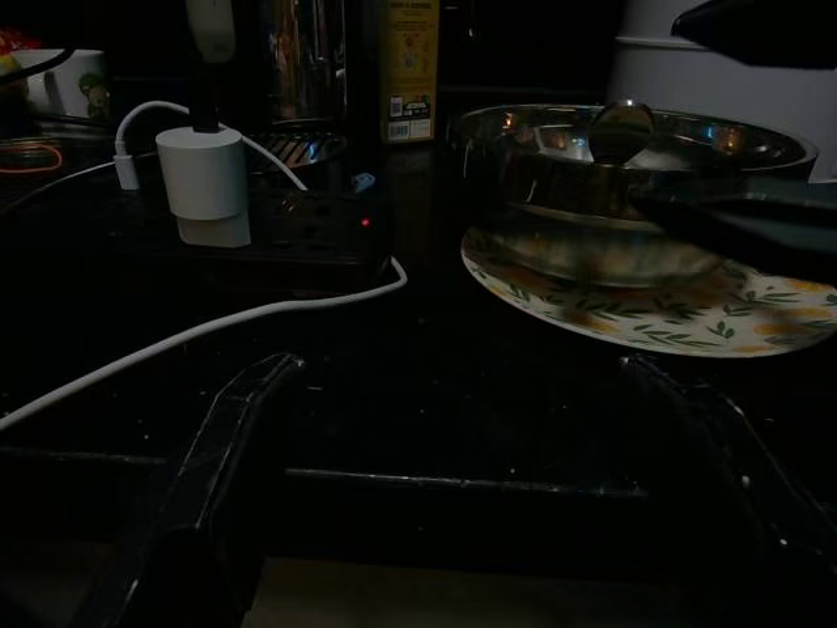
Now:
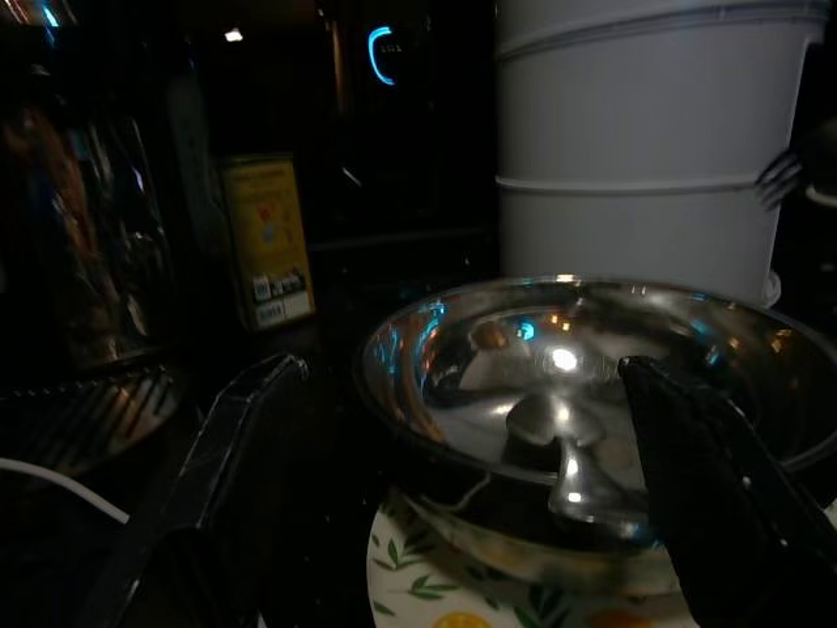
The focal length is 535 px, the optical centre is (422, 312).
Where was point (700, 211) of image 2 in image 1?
[788, 73]
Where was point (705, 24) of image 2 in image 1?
out of view
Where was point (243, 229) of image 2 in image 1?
[391, 52]
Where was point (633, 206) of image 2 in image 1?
[729, 63]
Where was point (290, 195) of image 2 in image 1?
[432, 28]
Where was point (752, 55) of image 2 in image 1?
out of view
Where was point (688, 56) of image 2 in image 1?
out of view
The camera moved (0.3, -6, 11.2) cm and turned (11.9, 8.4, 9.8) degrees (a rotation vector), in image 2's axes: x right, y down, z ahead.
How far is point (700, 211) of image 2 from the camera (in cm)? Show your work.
Match in image 1: (788, 73)
Lens distortion: small
Without the rotation = (788, 73) rotated by (-11.9, -8.4, -9.8) degrees = (633, 166)
Disparity in x = 633 - 700 = -67 px
Pixels from centre = 633 - 422 = 211 px
Depth = (focal length * move right - pixels from centre * move ahead) / disparity = (535 * 0.3 - 211 * 11.2) / (-67) = (160.5 - 2363.2) / (-67) = -2202.7 / (-67) = 32.9 cm
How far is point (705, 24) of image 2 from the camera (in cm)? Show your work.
Match in image 1: out of view, so can't triangulate
Estimated depth ≈ 29.4 cm
